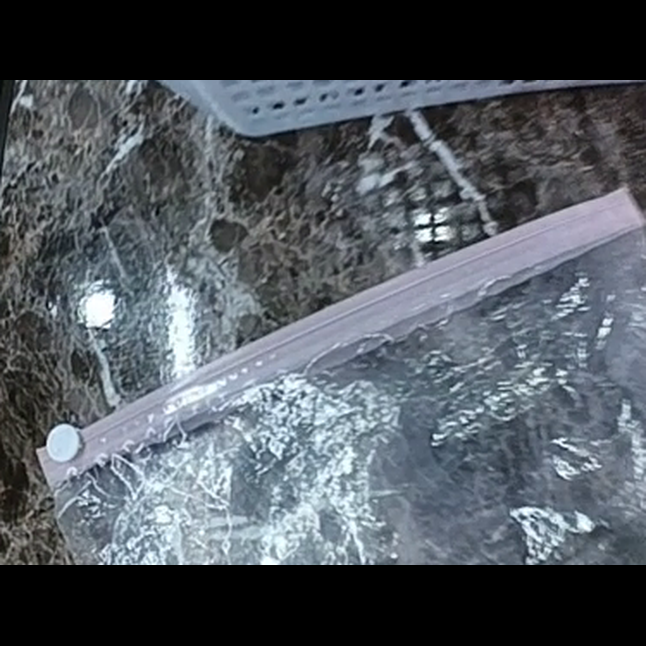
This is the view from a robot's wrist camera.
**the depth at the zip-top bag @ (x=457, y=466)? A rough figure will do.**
The zip-top bag @ (x=457, y=466) has a depth from the camera of 8 inches.

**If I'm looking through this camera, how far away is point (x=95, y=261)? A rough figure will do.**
Seen from the camera, point (x=95, y=261) lies at a depth of 10 inches.

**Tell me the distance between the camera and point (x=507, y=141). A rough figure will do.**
The depth of point (x=507, y=141) is 9 inches.

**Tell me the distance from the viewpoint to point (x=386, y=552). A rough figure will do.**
The depth of point (x=386, y=552) is 8 inches.

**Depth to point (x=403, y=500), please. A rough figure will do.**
The distance between the lens and point (x=403, y=500) is 8 inches.

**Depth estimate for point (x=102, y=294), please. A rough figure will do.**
From the viewpoint of this photo, point (x=102, y=294) is 10 inches away.

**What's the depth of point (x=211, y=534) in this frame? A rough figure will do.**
Judging by eye, point (x=211, y=534) is 8 inches from the camera.

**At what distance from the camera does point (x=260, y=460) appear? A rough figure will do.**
Point (x=260, y=460) lies at roughly 8 inches from the camera.

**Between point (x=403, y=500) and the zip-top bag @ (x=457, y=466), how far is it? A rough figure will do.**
The estimated distance from point (x=403, y=500) to the zip-top bag @ (x=457, y=466) is 1 inch.

